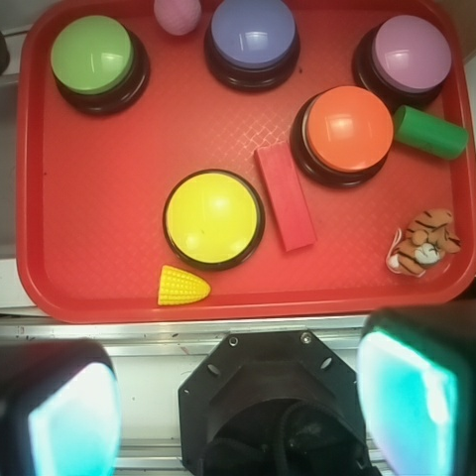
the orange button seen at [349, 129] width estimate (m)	0.075
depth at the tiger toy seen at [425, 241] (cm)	26.7
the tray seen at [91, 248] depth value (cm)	28.8
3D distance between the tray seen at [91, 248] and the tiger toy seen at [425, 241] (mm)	288
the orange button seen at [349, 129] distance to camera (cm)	26.3
